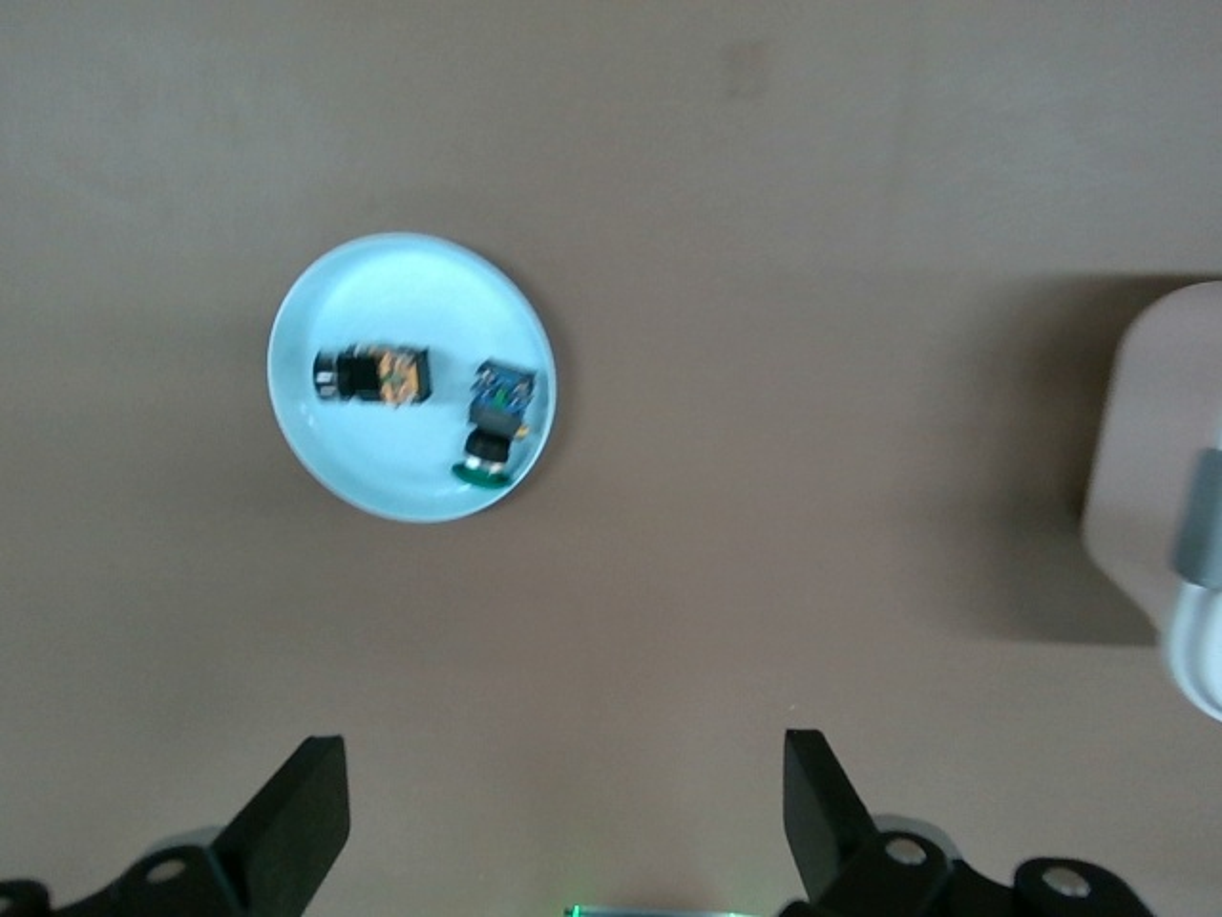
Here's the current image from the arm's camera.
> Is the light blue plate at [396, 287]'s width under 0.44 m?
yes
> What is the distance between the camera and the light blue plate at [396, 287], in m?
0.465 m
